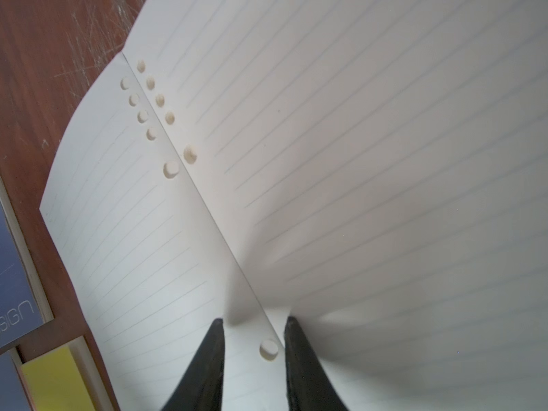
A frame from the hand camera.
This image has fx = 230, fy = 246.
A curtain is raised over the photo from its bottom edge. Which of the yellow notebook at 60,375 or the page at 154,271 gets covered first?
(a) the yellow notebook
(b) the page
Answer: (a) the yellow notebook
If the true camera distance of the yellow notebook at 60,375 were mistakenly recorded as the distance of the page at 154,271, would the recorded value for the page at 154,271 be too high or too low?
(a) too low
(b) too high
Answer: (b) too high
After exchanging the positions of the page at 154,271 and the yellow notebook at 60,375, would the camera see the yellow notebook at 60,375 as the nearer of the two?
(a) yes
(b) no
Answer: (a) yes
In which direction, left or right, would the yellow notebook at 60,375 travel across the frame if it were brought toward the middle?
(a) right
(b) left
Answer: (a) right
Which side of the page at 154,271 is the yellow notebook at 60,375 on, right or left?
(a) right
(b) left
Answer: (b) left
